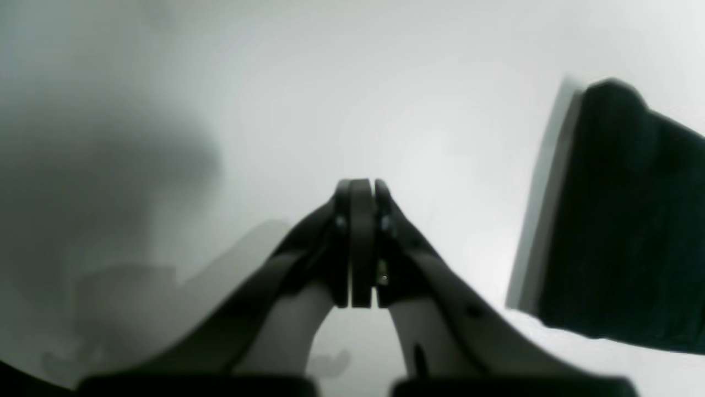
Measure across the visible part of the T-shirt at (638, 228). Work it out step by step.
Real size ≈ 17.3 cm
Edge pixels: (619, 340), (658, 115)
Apparent size = sqrt((658 - 619)^2 + (340 - 115)^2) = 228 px
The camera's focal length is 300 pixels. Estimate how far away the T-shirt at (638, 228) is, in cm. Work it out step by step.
Distance from the camera = focal length * real size / apparent size = 300 * 17.3 / 228 = 22.8 cm
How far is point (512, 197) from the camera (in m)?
0.214
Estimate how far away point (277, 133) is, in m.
0.190
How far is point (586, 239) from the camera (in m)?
0.220
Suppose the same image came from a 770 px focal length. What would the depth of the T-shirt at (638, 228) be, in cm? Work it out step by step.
Distance from the camera = focal length * real size / apparent size = 770 * 17.3 / 228 = 58.4 cm
